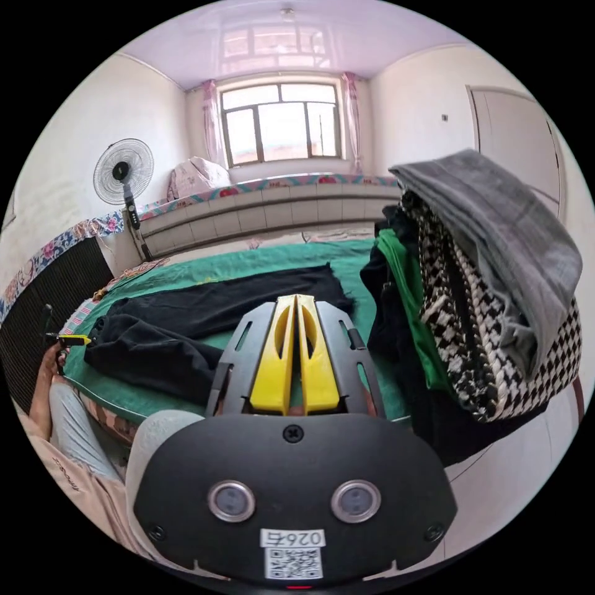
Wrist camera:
Does the point at column 302, row 196 lie farther from the camera than the point at column 210, row 333?
=> yes
Guess how far the point at column 297, row 200 is from the lens. Answer in cm. Tell me briefly.
=> Depth: 327 cm.
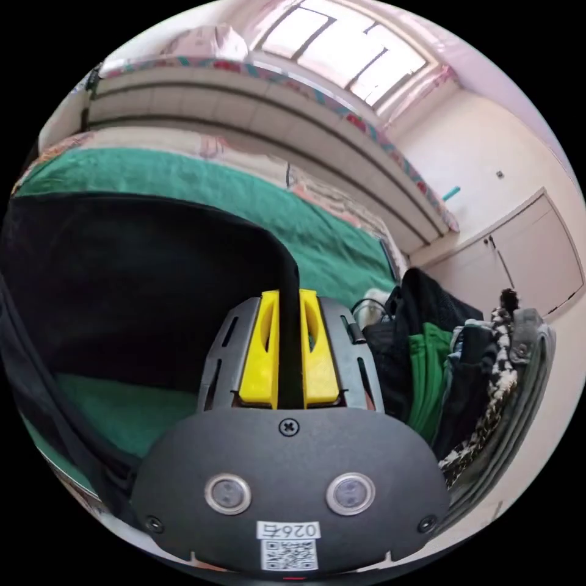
Does the point at column 409, row 221 lie farther from the camera than the point at column 384, row 184?
=> yes
Guess how far the point at column 418, row 356 is from the lens. Answer in cm. Tell me briefly.
=> Depth: 43 cm.
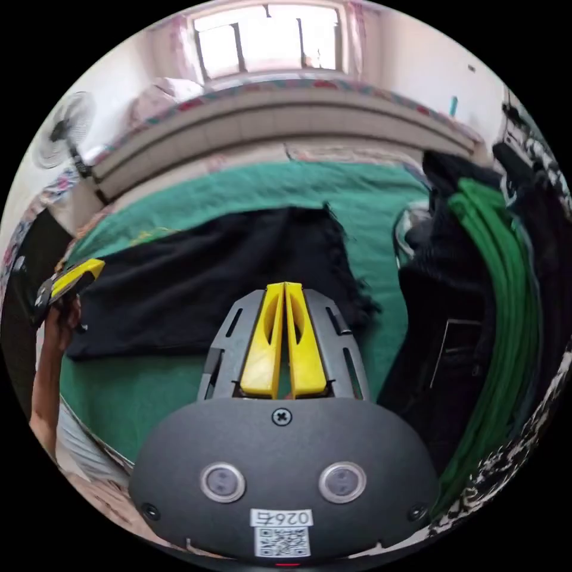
Does the point at column 350, row 158 lie farther from the camera than the point at column 426, row 271?
=> yes
Guess how far the point at column 205, row 170 is from the lens. Answer in cm. Tell me briefly.
=> Depth: 115 cm.
